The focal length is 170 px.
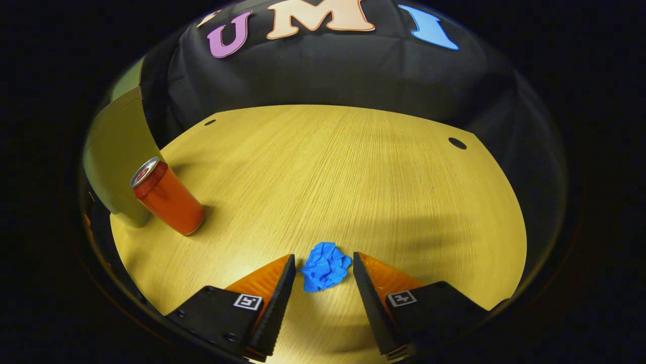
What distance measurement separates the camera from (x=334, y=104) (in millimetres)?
496

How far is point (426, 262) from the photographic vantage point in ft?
0.475

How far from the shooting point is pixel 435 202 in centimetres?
20.0

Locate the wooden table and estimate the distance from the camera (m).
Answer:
(353, 177), 0.242 m

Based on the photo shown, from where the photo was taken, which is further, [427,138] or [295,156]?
[427,138]

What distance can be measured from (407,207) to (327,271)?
0.459ft

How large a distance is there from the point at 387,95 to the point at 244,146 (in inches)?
17.94

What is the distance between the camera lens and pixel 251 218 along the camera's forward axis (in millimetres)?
199

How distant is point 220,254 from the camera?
0.162m

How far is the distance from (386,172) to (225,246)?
0.854ft

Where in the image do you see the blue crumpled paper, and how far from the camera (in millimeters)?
(325,265), 138 millimeters

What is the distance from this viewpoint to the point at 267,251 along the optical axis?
168 mm

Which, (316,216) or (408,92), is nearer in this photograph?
(316,216)

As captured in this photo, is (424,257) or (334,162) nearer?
(424,257)

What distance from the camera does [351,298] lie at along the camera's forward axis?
12.7 cm

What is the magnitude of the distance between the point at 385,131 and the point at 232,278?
0.438 metres

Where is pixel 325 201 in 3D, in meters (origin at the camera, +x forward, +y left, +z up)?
(0.213, -0.007, -0.004)

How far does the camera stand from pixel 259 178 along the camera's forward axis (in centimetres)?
25.2

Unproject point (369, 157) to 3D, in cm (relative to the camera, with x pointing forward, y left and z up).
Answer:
(27.5, -8.6, 8.0)
